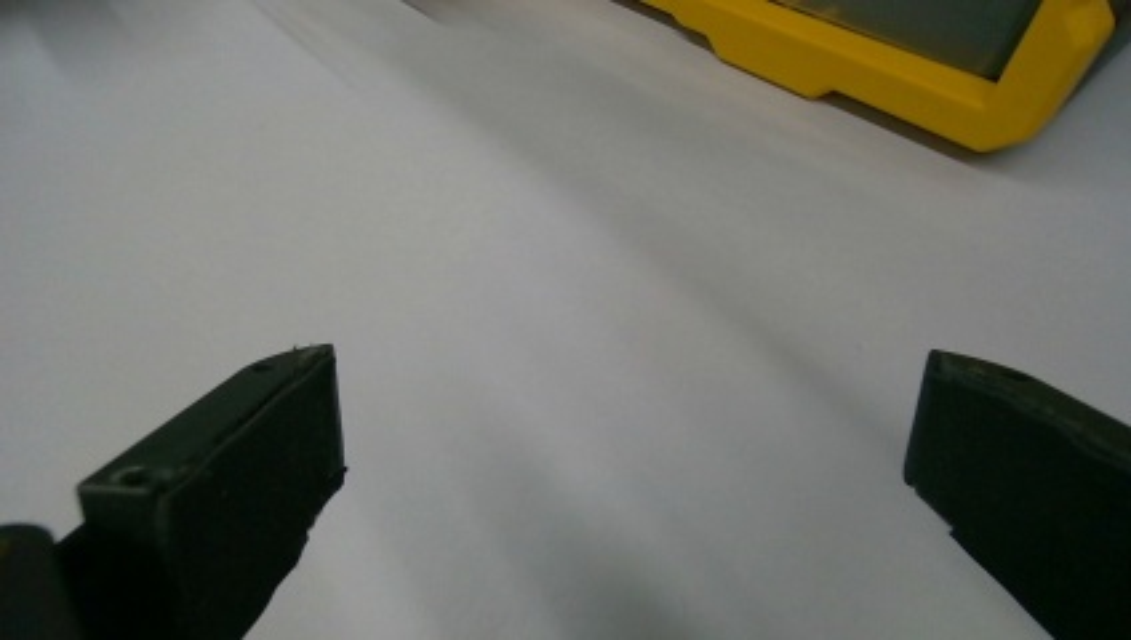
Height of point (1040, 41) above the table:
4.5 centimetres
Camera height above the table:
15.1 centimetres
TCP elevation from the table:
5.5 centimetres
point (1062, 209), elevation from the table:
0.0 centimetres
